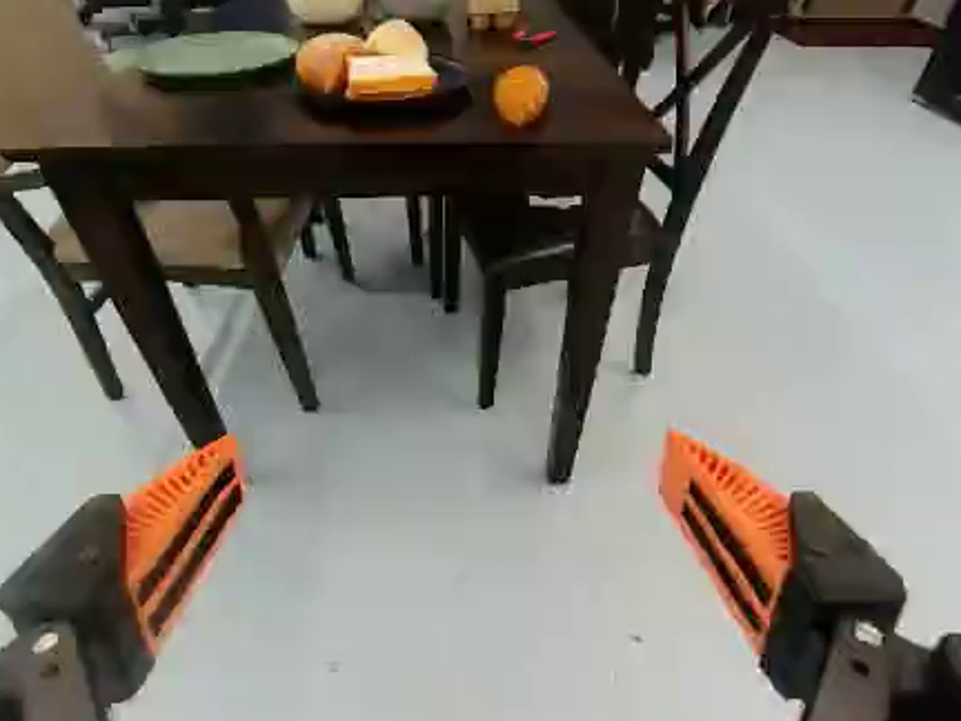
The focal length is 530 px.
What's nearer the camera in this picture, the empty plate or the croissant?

The croissant

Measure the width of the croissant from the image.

About 2.7 in

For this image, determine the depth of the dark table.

About 25.8 in

